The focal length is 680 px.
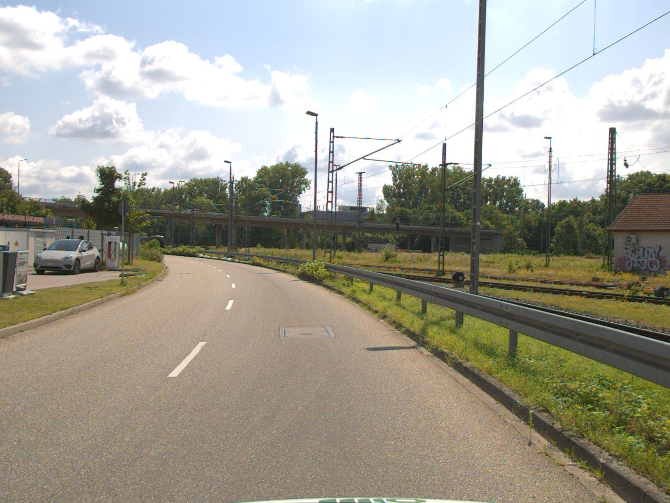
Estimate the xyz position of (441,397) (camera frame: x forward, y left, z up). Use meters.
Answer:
(7.07, -1.12, -1.45)

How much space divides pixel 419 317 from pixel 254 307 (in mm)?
6542

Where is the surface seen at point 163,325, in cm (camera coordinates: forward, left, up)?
(1372, 347, -142)

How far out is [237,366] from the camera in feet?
28.8

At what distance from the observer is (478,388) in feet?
24.5

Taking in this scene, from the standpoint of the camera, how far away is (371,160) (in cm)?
3621

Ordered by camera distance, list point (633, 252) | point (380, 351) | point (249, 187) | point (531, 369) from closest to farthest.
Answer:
point (531, 369) → point (380, 351) → point (633, 252) → point (249, 187)

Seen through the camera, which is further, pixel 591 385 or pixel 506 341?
pixel 506 341

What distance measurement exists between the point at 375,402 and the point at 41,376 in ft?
13.8

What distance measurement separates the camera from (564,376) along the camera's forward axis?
721 centimetres

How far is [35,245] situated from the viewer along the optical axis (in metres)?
35.6

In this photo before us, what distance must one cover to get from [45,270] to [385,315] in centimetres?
2277

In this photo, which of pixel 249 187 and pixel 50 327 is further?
pixel 249 187

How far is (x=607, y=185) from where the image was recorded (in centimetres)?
6048

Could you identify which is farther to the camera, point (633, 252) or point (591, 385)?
point (633, 252)

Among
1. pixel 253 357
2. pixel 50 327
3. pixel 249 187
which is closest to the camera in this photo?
pixel 253 357

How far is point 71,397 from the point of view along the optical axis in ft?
23.1

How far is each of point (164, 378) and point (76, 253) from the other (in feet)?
89.7

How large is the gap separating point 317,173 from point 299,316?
3114 cm

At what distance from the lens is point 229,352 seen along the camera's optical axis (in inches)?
398

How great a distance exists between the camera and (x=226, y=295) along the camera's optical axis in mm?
22240

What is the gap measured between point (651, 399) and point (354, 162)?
100ft

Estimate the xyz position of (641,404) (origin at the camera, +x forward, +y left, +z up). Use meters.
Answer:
(5.88, -2.66, -1.27)
